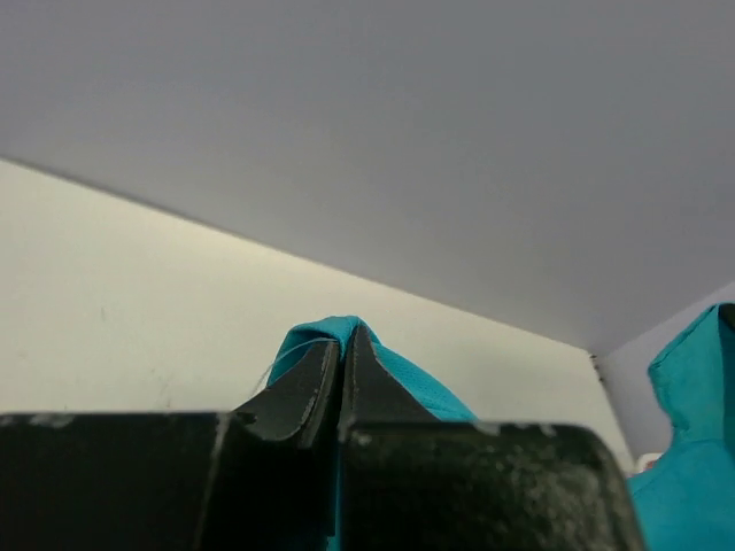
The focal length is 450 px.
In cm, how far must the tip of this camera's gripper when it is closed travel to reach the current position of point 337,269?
60.2

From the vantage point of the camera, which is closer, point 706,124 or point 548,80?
point 548,80

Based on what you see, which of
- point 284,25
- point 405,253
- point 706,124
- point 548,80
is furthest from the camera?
point 405,253

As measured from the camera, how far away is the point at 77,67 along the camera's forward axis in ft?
1.565

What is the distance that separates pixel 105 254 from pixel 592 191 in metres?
0.652

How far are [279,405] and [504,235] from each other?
0.661m

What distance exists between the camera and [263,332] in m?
0.611

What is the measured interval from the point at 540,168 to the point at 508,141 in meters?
0.067

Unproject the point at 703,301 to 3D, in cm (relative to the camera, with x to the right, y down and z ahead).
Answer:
(63.6, 3.9, 83.9)

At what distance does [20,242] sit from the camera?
0.520m

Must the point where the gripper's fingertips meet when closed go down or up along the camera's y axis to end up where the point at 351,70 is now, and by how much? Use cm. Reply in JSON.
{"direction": "up", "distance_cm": 24.3}

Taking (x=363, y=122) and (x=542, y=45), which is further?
(x=363, y=122)

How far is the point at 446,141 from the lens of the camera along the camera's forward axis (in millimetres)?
556

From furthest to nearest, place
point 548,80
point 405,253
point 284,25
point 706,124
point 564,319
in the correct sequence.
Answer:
point 564,319, point 405,253, point 706,124, point 548,80, point 284,25

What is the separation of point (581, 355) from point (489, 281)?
1.123ft

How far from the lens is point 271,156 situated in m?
0.571

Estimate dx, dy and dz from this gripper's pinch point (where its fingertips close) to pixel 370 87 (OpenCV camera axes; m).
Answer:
(0.011, -0.231, 0.350)

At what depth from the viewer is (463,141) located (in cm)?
55.7

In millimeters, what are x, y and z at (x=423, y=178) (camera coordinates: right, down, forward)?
(77, -136, 603)

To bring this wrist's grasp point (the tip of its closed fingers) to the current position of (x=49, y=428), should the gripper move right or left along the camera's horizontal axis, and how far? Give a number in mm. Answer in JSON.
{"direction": "left", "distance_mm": 18}

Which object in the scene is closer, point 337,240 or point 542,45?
point 542,45

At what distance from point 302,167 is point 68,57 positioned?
0.895ft

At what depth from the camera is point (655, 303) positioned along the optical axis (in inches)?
33.46

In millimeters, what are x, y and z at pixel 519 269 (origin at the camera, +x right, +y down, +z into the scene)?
(260, -19, 758)

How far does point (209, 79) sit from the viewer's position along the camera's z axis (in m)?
0.490

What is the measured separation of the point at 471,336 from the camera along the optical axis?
0.817 meters

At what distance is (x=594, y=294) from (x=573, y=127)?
386 millimetres
